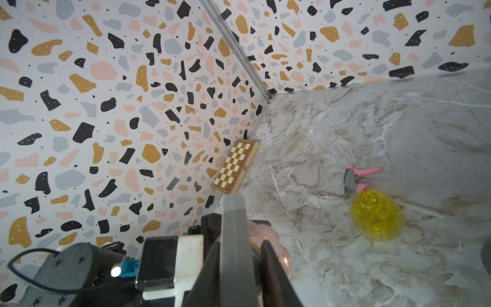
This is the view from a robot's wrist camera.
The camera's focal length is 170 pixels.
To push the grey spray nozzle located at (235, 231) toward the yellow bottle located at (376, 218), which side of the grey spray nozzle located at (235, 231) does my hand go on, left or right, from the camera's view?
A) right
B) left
B
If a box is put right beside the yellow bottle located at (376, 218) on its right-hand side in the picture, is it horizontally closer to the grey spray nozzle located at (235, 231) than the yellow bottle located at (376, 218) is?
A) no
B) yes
A
